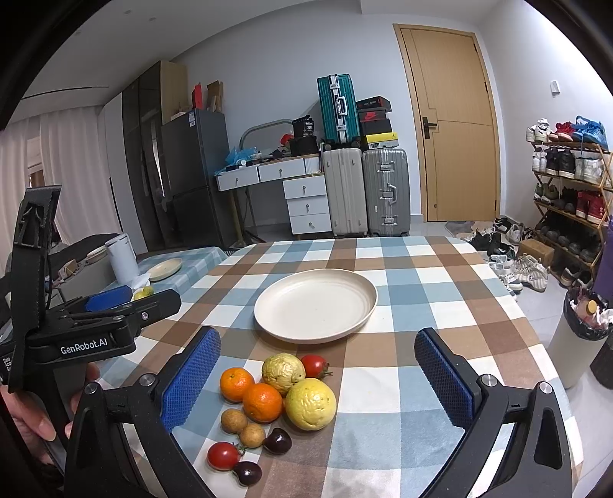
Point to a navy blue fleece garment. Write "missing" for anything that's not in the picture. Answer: missing
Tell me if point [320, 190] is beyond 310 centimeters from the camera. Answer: no
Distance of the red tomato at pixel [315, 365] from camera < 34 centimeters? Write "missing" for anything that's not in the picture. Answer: yes
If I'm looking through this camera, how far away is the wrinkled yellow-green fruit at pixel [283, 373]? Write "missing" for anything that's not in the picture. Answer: 22.5 centimeters
